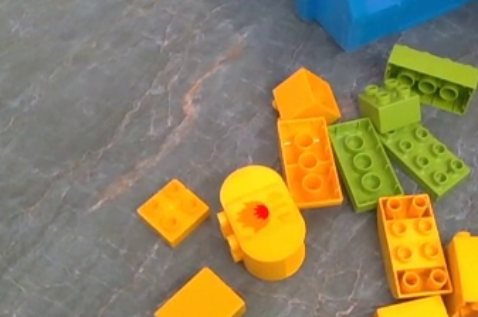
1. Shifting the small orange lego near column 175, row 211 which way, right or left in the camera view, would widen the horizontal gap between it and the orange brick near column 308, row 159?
left
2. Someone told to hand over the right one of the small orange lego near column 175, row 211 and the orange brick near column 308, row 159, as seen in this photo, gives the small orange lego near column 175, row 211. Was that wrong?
yes
